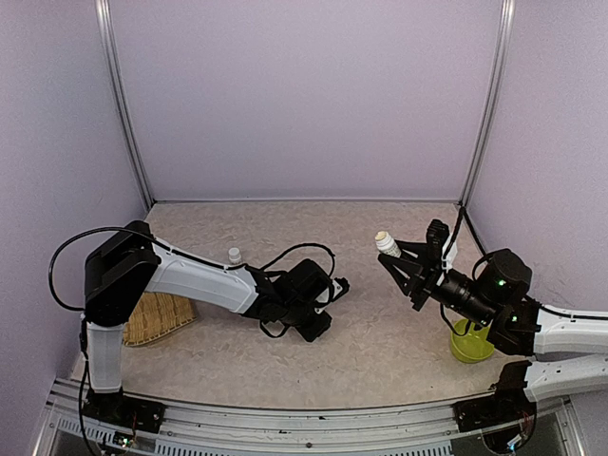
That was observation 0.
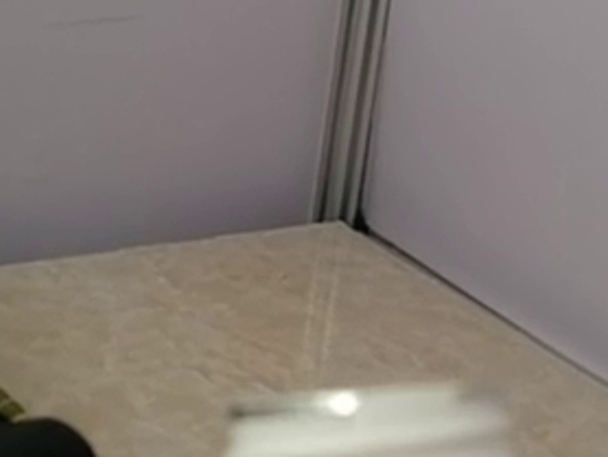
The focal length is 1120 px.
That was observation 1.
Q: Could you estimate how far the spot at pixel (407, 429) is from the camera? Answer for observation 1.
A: 7.8 centimetres
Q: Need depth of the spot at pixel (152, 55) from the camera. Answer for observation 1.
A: 90.4 centimetres
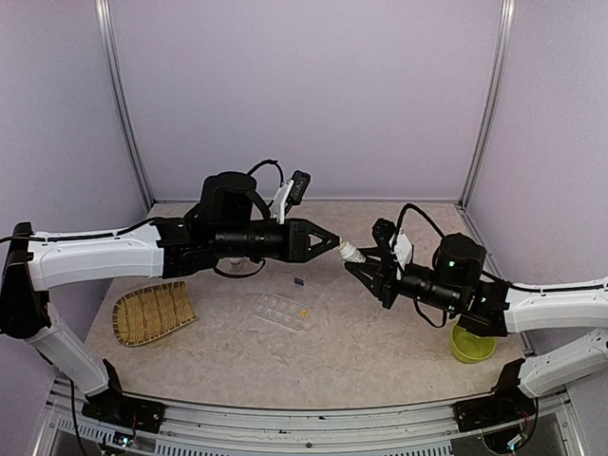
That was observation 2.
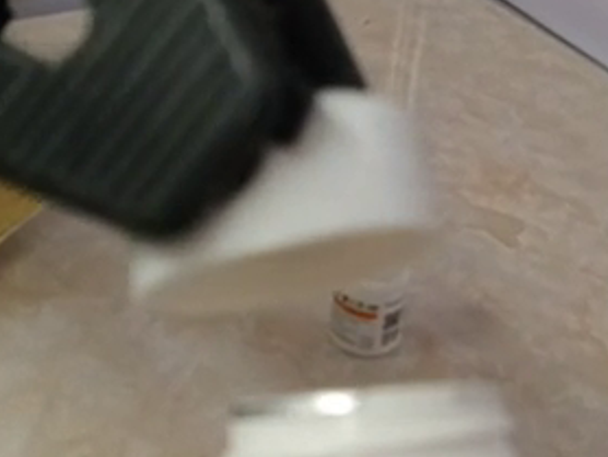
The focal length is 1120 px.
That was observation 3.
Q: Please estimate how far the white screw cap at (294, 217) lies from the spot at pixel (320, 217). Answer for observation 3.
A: 0.2 centimetres
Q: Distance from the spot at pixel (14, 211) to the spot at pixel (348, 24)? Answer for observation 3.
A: 34.2 centimetres
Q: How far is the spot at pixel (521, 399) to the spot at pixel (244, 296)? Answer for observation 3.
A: 40.5 centimetres
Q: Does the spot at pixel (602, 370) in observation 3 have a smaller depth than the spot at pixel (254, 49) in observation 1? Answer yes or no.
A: yes
